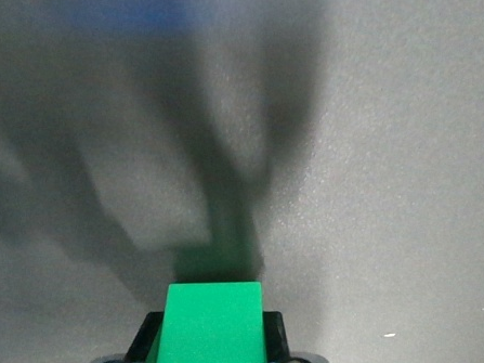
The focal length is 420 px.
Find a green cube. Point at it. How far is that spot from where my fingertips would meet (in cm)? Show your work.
Where the fingertips would meet: pixel (215, 354), depth ≈ 16.4 cm
Green cube: pixel (212, 361), depth ≈ 12.8 cm
Forward = object depth - fingertip depth = 12.8 - 16.4 = -3.6 cm
Right of the fingertips ≈ 0.1 cm
Down from the fingertips ≈ -1.1 cm
Straight-line distance = sqrt(forward^2 + right^2 + down^2) = sqrt((-3.6)^2 + 0.1^2 + (-1.1)^2) = 3.8 cm
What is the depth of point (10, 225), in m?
0.136
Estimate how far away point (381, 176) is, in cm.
13.5
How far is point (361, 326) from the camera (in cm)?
18.6
